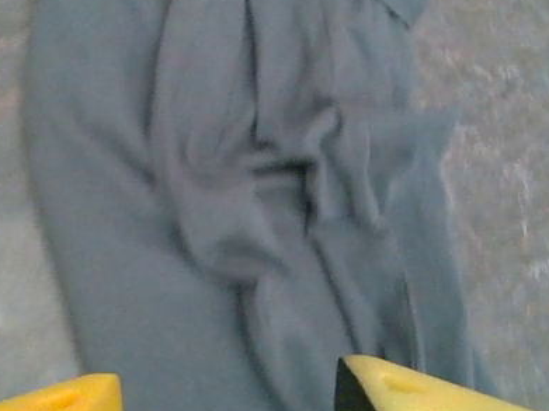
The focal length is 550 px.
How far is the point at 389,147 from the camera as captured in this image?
13.99 inches

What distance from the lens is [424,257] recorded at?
0.349 m

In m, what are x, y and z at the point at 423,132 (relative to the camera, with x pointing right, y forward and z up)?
(0.098, 0.377, 0.049)

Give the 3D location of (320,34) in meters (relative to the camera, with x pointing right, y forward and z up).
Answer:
(0.030, 0.356, 0.111)

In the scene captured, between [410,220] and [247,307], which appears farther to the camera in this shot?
[410,220]

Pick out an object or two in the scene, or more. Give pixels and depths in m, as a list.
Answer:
- t-shirt (201, 166): 0.287 m

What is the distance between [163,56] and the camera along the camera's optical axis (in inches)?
11.50

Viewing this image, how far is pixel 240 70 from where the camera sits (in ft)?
1.039

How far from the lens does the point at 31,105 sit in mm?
249

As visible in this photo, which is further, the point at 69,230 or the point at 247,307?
the point at 247,307

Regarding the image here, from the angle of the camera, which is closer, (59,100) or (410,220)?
(59,100)

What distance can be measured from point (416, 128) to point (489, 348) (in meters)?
0.145

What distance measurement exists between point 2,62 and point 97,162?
0.214 feet

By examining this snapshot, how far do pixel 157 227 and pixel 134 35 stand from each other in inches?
4.17

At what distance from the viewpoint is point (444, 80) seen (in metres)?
0.405

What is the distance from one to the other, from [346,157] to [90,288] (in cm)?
14.9

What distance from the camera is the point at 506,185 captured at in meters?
0.406

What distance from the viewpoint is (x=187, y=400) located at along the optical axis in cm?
25.1
